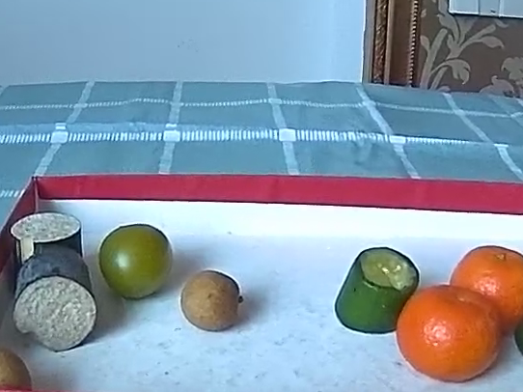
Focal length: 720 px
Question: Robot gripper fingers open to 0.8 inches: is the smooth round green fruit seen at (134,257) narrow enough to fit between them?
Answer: No.

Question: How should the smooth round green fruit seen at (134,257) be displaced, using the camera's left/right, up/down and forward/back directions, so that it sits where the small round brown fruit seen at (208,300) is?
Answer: Right: 1.3 inches, down: 0.7 inches and back: 0.8 inches.

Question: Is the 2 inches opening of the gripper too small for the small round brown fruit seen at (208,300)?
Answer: No.

